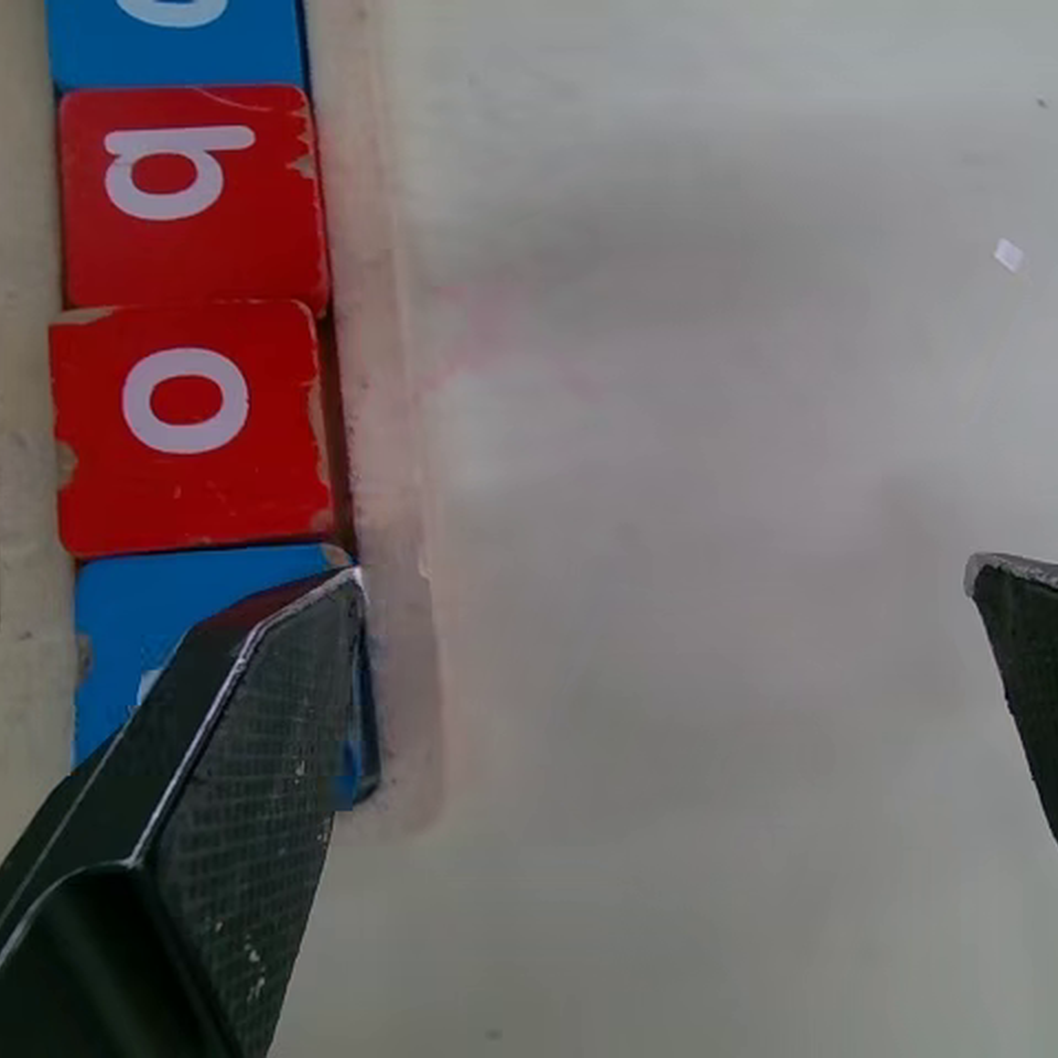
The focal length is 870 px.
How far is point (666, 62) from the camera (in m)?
0.13
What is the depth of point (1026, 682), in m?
0.09
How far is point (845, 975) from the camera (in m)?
0.10
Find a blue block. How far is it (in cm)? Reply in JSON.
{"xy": [230, 42], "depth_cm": 11.6}
